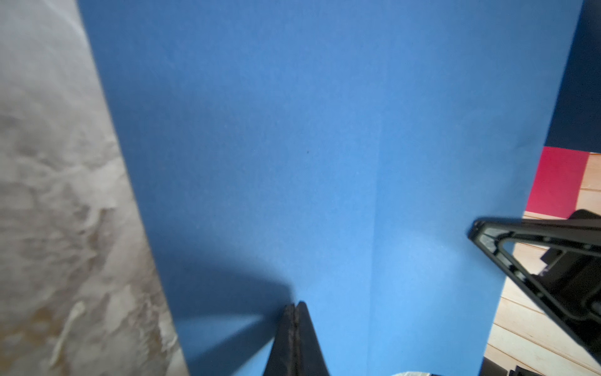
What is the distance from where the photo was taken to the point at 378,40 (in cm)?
7.3

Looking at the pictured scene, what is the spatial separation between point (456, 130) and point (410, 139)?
0.03 meters

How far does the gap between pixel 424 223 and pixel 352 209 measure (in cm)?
5.5

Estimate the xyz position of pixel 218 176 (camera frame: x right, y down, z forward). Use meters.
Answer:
(-0.023, -0.004, 0.062)

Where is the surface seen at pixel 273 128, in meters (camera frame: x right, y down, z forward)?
(-0.007, -0.018, 0.066)

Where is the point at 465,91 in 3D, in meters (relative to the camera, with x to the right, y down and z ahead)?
(0.079, -0.043, 0.098)

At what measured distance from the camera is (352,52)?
7.1 centimetres

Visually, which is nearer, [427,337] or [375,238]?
[375,238]

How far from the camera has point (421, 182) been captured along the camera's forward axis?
0.349 ft

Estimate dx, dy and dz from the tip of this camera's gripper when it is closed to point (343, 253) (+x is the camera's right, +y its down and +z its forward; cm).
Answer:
(2.2, -2.2, 0.3)

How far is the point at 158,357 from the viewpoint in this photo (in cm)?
6.6

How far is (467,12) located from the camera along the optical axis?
0.273 ft

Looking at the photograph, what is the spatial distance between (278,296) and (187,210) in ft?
0.16

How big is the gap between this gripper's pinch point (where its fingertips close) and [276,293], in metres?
0.02

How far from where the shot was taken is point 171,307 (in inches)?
2.52

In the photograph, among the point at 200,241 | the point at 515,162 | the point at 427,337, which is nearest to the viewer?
the point at 200,241

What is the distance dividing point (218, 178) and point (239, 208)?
1.2 centimetres

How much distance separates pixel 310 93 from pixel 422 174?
7.2 centimetres

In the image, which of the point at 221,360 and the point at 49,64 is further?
the point at 221,360

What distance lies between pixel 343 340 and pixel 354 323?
10mm

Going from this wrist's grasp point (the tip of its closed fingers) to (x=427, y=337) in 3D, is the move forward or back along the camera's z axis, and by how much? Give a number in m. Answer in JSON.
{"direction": "forward", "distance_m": 0.062}

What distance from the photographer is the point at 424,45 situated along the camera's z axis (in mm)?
80

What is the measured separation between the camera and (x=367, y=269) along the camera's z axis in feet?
0.36

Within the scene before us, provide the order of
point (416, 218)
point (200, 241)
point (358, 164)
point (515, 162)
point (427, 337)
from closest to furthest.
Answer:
point (200, 241) < point (358, 164) < point (416, 218) < point (515, 162) < point (427, 337)

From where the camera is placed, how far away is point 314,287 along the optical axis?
0.311ft

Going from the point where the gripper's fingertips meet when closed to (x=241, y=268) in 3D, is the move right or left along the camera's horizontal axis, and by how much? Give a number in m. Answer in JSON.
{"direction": "left", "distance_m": 0.020}

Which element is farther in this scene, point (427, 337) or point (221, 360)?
point (427, 337)
